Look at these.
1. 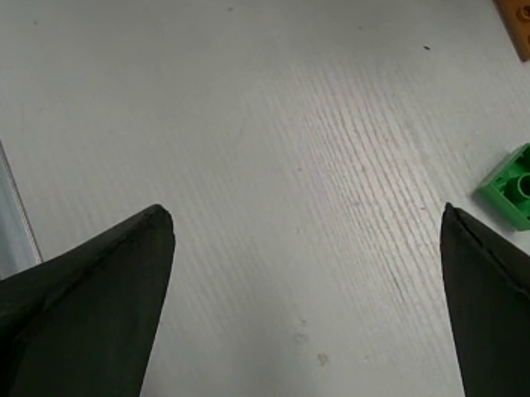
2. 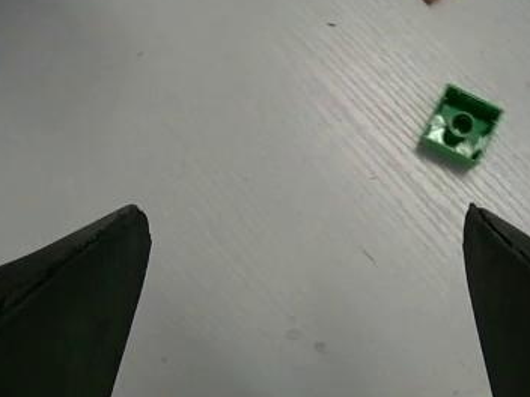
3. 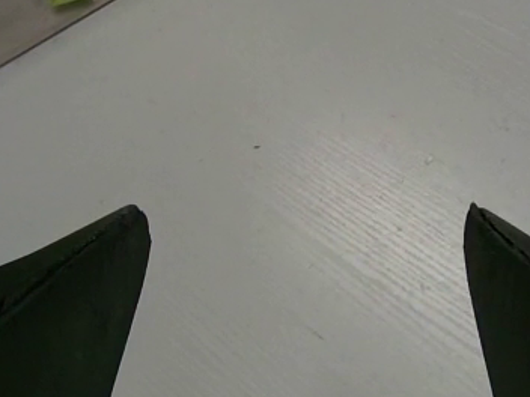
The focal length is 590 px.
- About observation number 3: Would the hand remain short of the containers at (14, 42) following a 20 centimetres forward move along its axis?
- Yes
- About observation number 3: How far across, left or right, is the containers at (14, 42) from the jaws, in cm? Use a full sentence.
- The left-right offset of the containers at (14, 42) with respect to the end effector is 24.0 centimetres to the left.
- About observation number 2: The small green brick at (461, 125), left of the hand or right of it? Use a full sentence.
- Horizontally, the small green brick at (461, 125) is offset from the gripper to the right.
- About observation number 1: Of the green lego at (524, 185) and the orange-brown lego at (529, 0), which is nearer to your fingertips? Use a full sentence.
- Given the green lego at (524, 185) and the orange-brown lego at (529, 0), the closer one to the gripper is the green lego.
